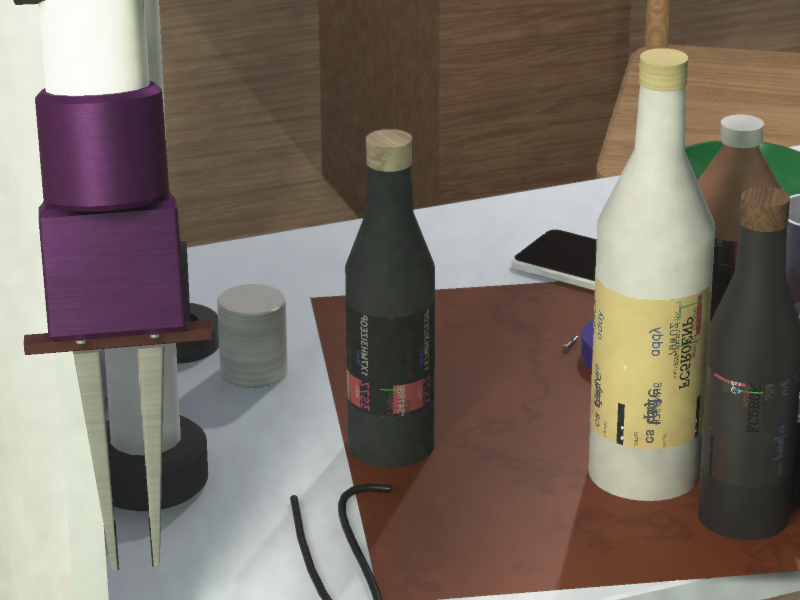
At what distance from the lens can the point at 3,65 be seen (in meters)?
1.319

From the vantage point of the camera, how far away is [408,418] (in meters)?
1.676

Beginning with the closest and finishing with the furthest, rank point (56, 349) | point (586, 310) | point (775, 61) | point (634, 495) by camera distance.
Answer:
point (56, 349) → point (634, 495) → point (586, 310) → point (775, 61)

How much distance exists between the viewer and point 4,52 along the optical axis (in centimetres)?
131.0

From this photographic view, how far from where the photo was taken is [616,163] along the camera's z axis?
2763 millimetres

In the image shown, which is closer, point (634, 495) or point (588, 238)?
point (634, 495)

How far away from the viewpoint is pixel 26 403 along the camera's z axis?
1.427 meters

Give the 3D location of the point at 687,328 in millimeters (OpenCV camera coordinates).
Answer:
(185, 18, 1598)

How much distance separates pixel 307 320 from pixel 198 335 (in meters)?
0.729

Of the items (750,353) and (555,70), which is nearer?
(750,353)

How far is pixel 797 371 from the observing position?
61.67 inches

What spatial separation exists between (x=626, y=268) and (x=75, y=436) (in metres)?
0.408

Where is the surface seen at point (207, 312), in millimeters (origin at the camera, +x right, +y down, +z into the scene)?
(-144, 9, 1857)

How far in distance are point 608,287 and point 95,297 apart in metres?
0.533

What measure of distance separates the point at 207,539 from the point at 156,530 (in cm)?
43.3

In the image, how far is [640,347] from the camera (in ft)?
5.249

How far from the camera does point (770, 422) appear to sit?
5.147 ft
